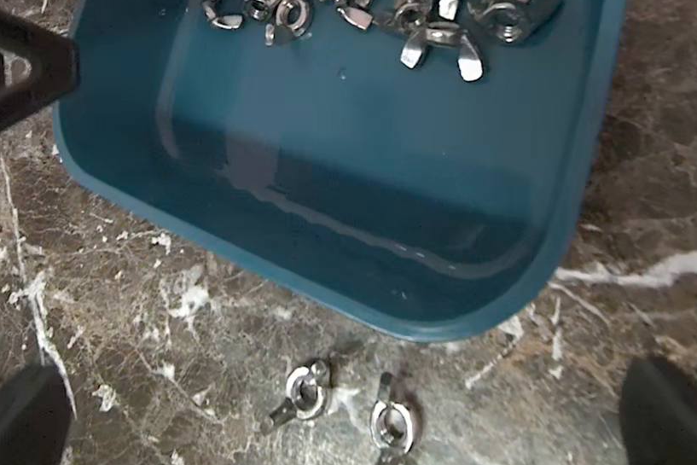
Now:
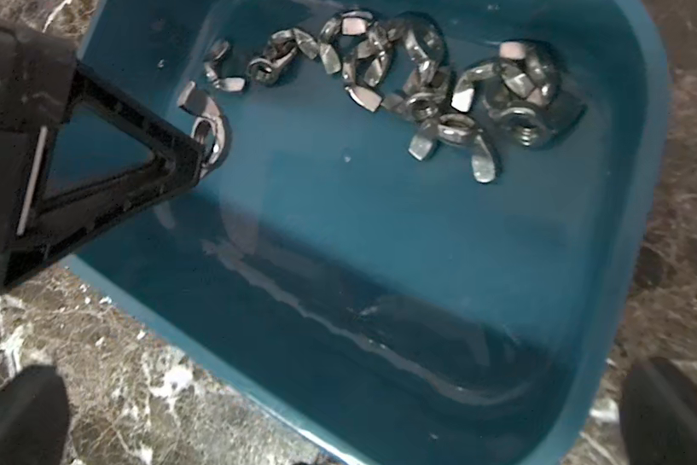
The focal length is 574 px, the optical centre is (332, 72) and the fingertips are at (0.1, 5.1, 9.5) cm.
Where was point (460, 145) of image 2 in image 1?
[447, 46]
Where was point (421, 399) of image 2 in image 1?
[418, 279]
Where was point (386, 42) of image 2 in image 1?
out of view
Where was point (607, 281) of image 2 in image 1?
[576, 148]
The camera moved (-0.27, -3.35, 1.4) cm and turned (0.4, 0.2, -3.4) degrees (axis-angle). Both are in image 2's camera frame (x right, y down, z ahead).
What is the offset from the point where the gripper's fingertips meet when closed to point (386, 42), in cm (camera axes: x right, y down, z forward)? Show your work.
In image 1: out of view, so can't triangulate
Estimated depth ≈ 27.0 cm
Right of the camera = (x - centre x) * depth / focal length = (386 - 332) * 27.0 / 574 = 2.5 cm
Down from the camera = (y - centre y) * depth / focal length = (42 - 72) * 27.0 / 574 = -1.4 cm
Offset = (right, down, depth) - fingertips = (2.5, -1.4, 27.0) - (0.1, 5.1, 9.5) = (2.4, -6.5, 17.5) cm
Between the fingers? no
